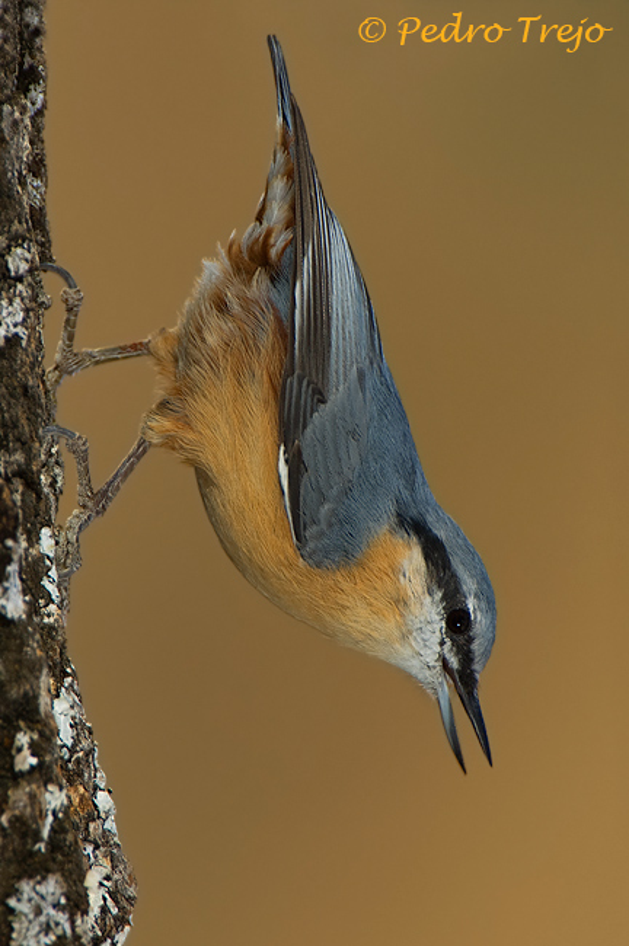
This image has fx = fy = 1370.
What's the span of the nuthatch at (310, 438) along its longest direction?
~137 mm

